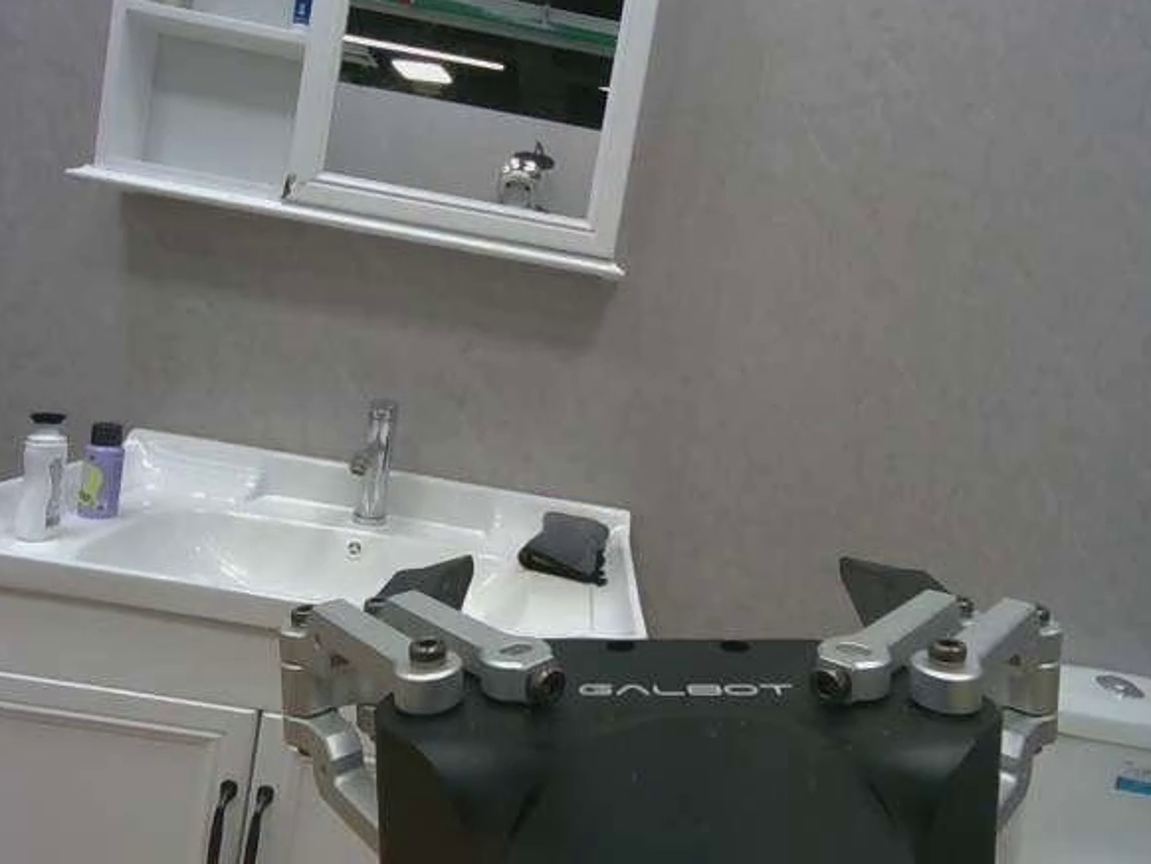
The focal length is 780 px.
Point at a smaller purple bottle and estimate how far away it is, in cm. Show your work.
Pixel: (104, 472)
Edges: (96, 519), (109, 422)
Span in the image = √((109 - 96)² + (519 - 422)²) = 98 px
True span ≈ 12.7 cm
Distance from the camera = focal length · true span / span in the image = 780 · 12.7 / 98 = 101.1 cm
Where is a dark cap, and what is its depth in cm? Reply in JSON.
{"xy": [48, 419], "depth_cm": 85.1}
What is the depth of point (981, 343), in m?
1.238
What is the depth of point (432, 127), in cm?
110.7
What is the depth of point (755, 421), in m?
1.238
